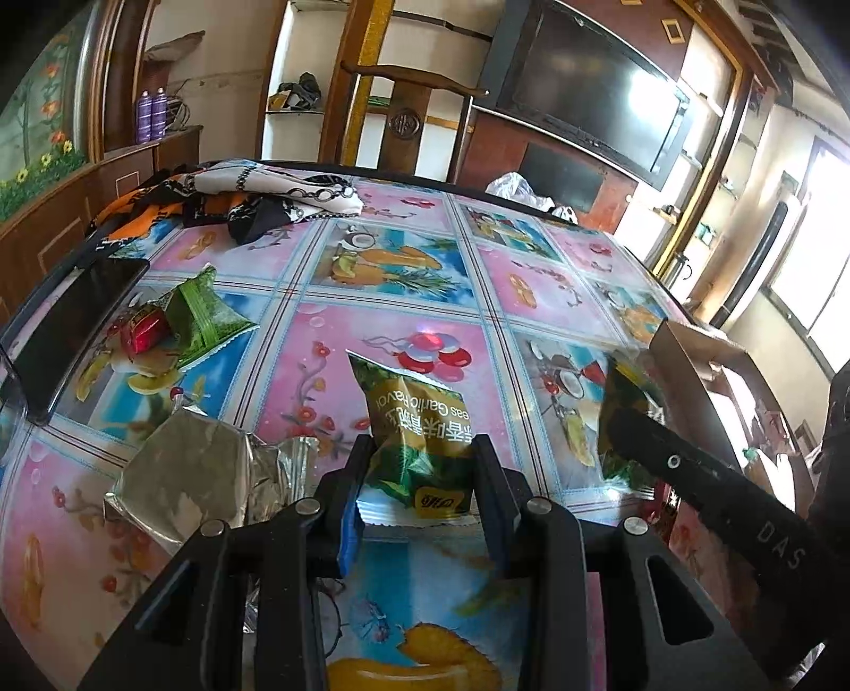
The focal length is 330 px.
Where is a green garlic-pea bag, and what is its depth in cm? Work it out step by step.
Location: (409, 409)
Endpoints: (407, 374), (428, 518)
Apparent span = sqrt((428 - 407)^2 + (518 - 374)^2) = 146 px
Physical span: about 4.9 cm
Distance = focal length * physical span / apparent span = 330 * 4.9 / 146 = 11.1 cm
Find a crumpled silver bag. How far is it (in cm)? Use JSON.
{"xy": [180, 478], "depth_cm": 8.6}
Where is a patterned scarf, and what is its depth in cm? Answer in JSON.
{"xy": [255, 196], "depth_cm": 26.0}
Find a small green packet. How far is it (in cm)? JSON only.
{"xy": [207, 313], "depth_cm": 14.5}
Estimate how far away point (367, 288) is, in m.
0.233
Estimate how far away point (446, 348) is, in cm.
20.5
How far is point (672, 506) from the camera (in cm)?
13.4
